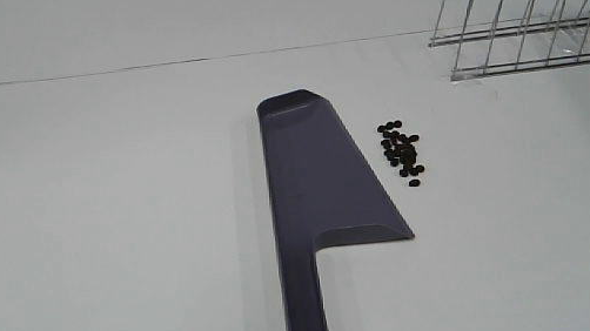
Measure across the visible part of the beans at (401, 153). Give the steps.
Physical size ≈ 2.9 cm
Edges: (386, 158), (416, 150)
Apparent size = √((416 − 386)² + (158 − 150)²) = 31 px
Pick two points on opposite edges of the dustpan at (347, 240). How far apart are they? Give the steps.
Physical size ≈ 10.8 cm
Edges: (277, 250), (412, 231)
Apparent size = √((412 − 277)² + (250 − 231)²) = 136 px
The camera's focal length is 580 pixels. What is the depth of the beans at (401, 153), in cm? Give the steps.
Depth = focal length × physical size / apparent size = 580 × 2.9 / 31 = 54.3 cm
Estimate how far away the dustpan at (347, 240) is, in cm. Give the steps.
Depth = focal length × physical size / apparent size = 580 × 10.8 / 136 = 46.1 cm
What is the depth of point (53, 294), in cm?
44.1
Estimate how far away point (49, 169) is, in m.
0.533
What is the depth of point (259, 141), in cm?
54.5
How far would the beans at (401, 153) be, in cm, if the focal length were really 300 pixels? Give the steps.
Depth = focal length × physical size / apparent size = 300 × 2.9 / 31 = 28.1 cm
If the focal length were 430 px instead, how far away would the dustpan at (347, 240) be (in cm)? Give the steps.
Depth = focal length × physical size / apparent size = 430 × 10.8 / 136 = 34.1 cm
